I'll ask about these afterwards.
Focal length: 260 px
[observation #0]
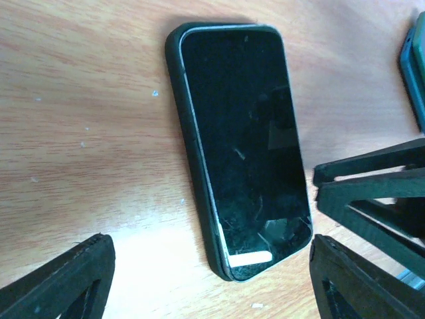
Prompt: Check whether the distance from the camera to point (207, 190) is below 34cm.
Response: Yes

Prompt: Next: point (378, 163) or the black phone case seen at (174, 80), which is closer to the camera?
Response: The black phone case seen at (174, 80)

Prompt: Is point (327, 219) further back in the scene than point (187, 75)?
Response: Yes

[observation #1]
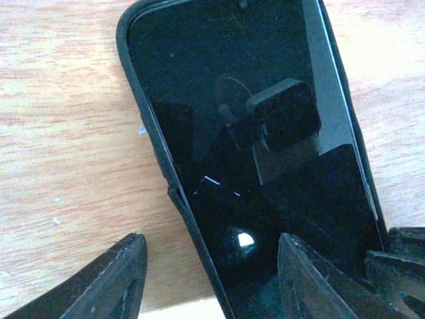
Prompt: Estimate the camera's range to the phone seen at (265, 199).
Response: Approx. 9.8cm

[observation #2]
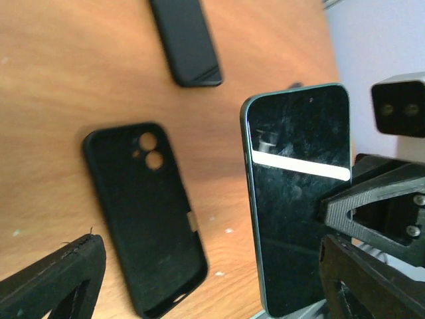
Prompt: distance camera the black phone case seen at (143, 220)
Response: Approx. 21.2cm

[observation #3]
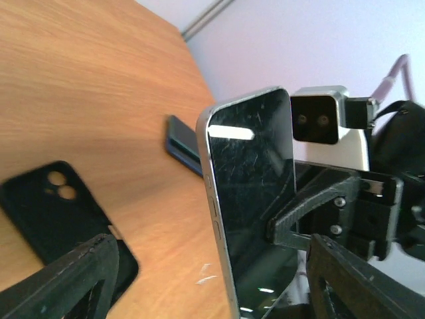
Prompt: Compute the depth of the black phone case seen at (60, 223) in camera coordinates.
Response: Approx. 25.0cm

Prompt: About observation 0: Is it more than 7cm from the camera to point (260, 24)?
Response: Yes

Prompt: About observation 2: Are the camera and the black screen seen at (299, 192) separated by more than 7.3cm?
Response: Yes

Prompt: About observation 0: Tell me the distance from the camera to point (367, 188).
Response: Approx. 13.0cm

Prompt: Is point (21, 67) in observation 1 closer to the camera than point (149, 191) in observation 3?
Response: Yes

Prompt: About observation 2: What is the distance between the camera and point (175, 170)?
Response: Approx. 24.3cm

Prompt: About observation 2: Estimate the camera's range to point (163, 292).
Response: Approx. 21.3cm

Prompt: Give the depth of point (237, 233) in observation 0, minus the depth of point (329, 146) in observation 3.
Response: -6.0cm

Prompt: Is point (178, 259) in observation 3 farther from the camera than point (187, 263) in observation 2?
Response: Yes

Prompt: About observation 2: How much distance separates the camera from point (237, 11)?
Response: Approx. 39.7cm

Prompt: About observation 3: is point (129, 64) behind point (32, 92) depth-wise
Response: Yes

